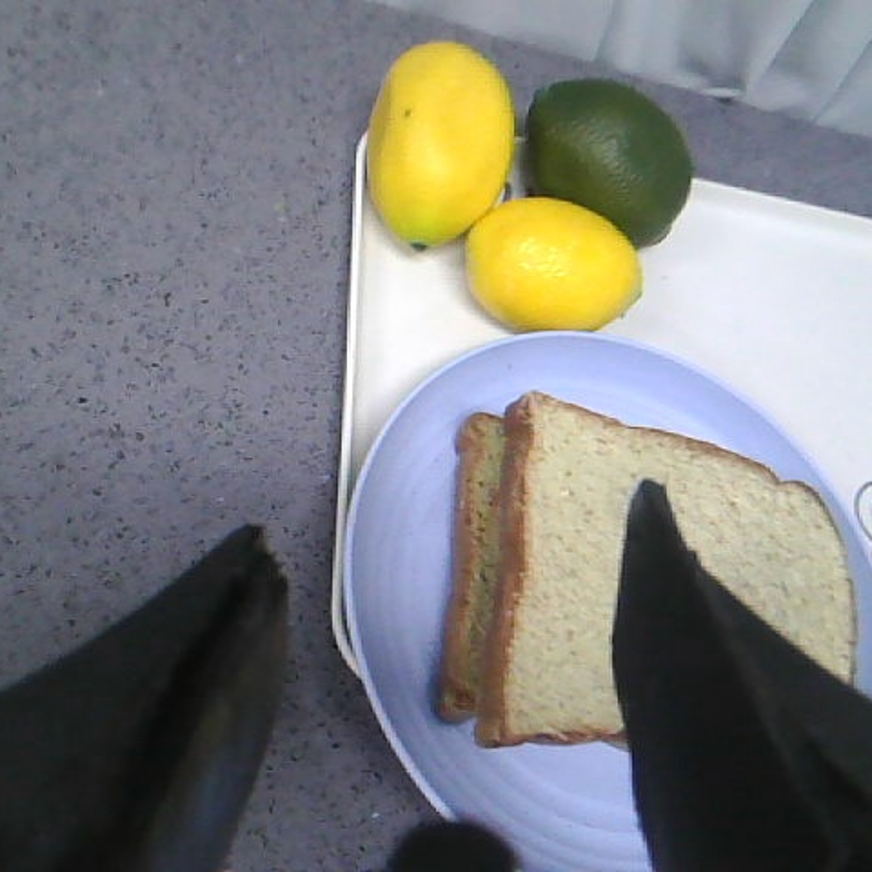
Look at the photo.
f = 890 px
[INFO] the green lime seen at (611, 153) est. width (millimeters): 79
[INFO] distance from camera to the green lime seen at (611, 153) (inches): 14.5
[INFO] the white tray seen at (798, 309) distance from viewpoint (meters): 0.479
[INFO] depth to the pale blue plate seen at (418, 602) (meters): 0.325
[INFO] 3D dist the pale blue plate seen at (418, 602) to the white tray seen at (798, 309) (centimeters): 27.6
